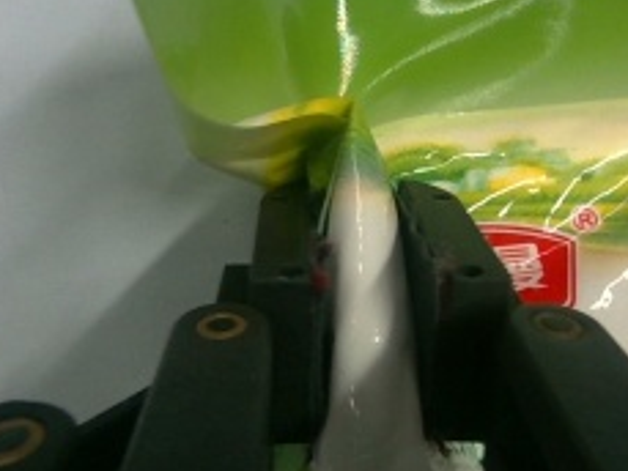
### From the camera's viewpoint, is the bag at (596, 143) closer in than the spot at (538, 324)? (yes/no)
No

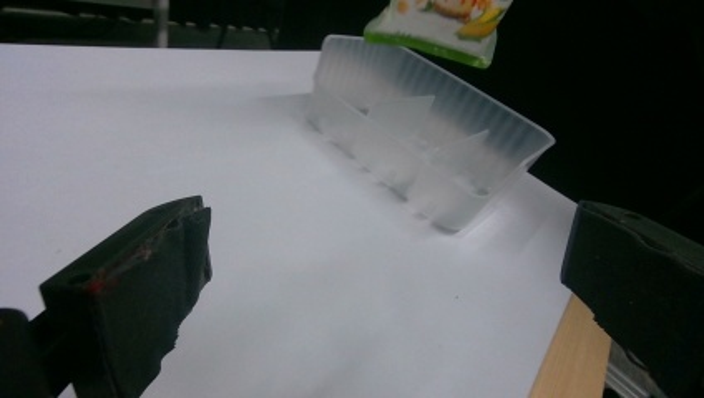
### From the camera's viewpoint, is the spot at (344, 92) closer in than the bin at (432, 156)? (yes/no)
No

